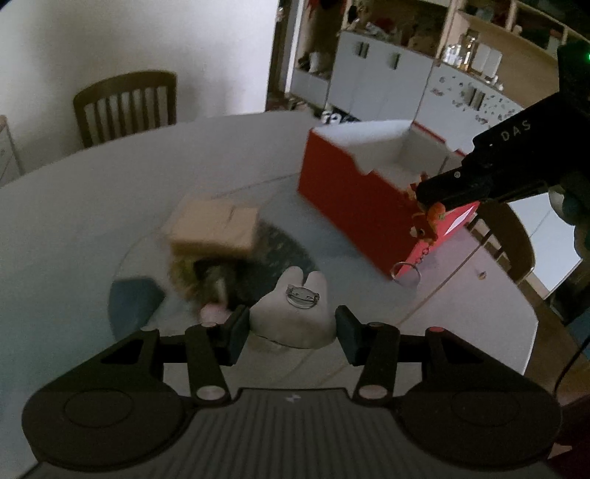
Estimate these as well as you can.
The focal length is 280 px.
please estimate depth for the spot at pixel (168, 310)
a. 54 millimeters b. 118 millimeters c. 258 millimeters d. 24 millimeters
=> c.
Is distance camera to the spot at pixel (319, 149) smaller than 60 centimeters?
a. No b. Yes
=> b.
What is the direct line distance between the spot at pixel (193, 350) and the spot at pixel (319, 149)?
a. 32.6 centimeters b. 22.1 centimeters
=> a.
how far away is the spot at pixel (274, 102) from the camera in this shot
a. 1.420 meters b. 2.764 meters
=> b.
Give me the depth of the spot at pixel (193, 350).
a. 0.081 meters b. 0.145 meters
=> a.
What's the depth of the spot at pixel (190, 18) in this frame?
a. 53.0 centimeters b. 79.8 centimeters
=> b.
